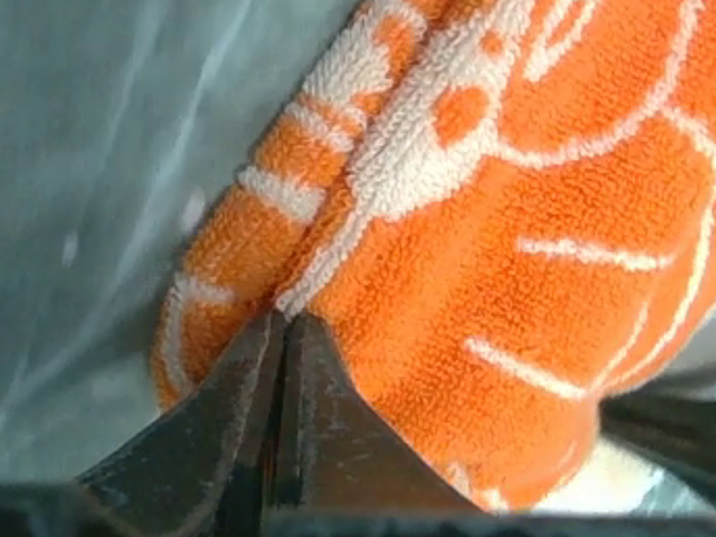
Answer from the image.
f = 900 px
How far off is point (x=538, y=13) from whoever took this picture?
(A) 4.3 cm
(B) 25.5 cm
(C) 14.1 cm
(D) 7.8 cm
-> C
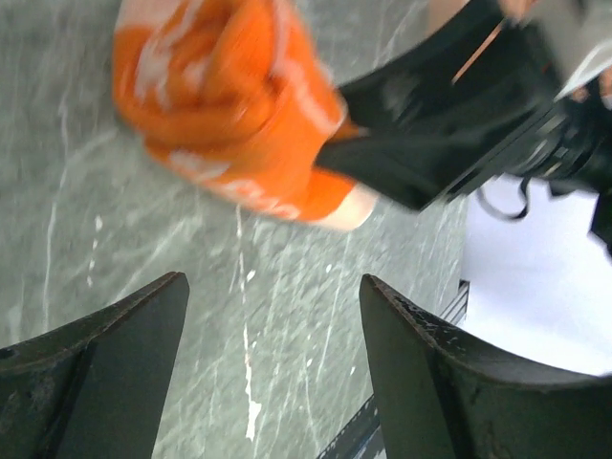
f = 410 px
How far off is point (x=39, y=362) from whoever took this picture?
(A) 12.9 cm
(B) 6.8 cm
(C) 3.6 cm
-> B
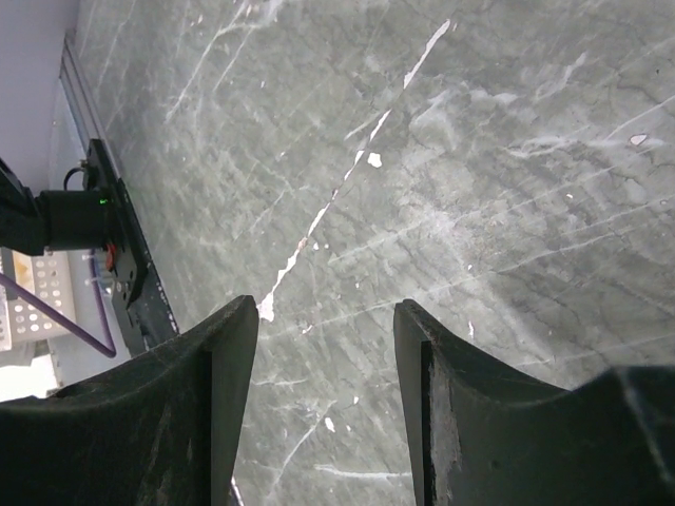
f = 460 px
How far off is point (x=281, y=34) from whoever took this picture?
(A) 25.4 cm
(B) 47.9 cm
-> A
